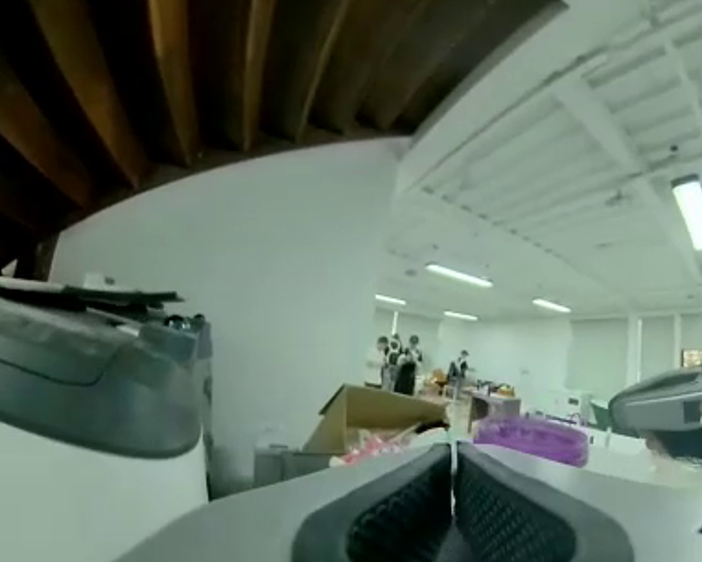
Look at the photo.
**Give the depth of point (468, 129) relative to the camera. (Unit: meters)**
About 1.435 m.

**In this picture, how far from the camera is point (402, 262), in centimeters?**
About 453.5 cm.

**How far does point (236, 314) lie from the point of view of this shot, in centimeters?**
About 139.9 cm.

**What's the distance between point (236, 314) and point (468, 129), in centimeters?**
About 159.9 cm.

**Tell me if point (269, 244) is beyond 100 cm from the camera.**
Yes.

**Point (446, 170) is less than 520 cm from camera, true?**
Yes.

